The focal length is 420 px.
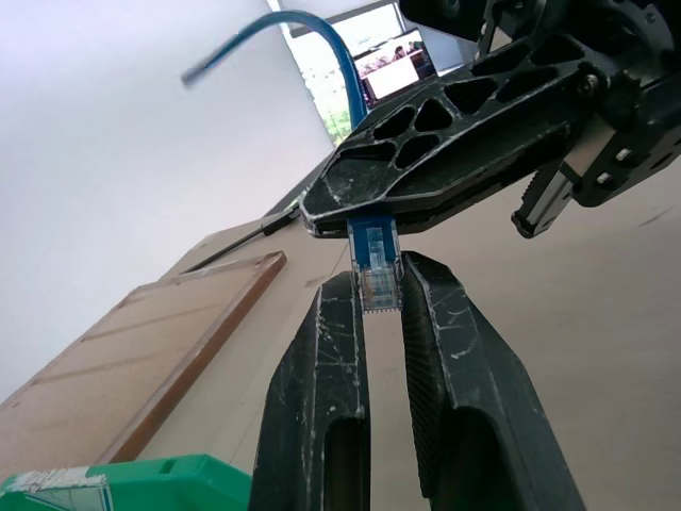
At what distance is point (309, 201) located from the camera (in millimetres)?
97

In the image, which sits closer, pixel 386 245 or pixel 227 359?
pixel 386 245

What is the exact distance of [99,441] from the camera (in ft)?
1.039

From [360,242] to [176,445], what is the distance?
0.899ft

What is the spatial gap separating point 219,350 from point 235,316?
42 mm

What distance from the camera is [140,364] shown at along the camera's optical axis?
404 millimetres

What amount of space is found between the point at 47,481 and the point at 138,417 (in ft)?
0.427

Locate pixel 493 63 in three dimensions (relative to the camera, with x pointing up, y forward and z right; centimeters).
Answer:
(4.5, 9.8, 3.5)

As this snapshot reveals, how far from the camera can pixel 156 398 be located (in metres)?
0.336

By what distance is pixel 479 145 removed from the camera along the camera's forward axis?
3.53 inches

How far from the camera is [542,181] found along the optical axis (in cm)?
10.9

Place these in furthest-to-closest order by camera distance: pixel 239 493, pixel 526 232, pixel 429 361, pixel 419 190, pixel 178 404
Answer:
1. pixel 178 404
2. pixel 239 493
3. pixel 526 232
4. pixel 419 190
5. pixel 429 361

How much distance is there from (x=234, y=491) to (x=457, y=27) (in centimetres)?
19.2

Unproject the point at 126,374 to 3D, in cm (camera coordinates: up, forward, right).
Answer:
(-11.2, 39.9, -20.5)

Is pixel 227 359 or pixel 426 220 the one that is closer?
pixel 426 220

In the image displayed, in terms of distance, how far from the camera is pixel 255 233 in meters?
0.644

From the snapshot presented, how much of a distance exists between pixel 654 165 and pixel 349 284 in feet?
0.250

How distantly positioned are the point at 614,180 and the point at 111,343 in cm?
52.2

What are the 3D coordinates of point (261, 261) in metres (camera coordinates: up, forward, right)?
(-0.006, 0.508, -0.096)

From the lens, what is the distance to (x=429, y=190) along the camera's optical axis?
0.286 ft

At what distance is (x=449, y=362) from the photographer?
61 mm

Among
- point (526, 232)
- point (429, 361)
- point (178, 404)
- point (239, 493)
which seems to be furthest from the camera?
point (178, 404)
